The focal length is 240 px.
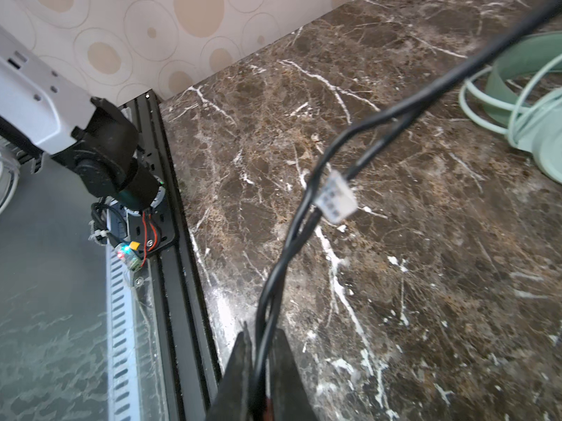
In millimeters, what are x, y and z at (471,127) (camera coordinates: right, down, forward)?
(249, -103, 332)

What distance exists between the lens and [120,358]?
271mm

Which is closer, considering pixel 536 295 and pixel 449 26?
pixel 536 295

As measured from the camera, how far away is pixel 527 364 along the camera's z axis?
217 mm

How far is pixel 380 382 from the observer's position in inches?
8.91

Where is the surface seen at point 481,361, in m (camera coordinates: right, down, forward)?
(0.172, 0.123, 0.222)

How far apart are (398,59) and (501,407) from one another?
447 millimetres

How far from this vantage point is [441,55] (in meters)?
0.406

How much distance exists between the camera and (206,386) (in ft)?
0.819

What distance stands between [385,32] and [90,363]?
68.2cm

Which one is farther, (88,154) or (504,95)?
(504,95)

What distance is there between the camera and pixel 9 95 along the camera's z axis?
0.622 ft

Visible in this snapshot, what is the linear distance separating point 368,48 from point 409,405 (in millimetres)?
502

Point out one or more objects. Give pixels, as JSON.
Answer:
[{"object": "white tag", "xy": [335, 198]}]

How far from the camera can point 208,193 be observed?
36.6cm

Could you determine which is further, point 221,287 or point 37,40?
point 37,40

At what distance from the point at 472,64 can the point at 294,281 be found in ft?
0.781

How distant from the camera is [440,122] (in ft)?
1.131
